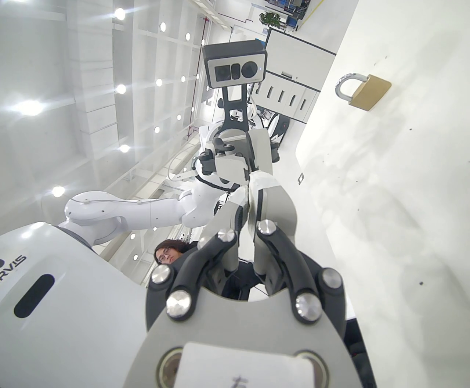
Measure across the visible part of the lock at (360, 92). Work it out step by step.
True size ≈ 4.0 cm
Opposite edges: (355, 106), (366, 77)
Apparent size = sqrt((366 - 355)^2 + (106 - 77)^2) = 31 px
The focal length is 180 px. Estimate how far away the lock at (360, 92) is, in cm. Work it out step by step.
Distance = focal length * true size / apparent size = 180 * 4.0 / 31 = 23.2 cm
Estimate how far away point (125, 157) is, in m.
4.40
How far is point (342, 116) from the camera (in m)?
0.32
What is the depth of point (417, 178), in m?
0.16
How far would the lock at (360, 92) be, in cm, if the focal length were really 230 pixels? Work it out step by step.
Distance = focal length * true size / apparent size = 230 * 4.0 / 31 = 29.7 cm
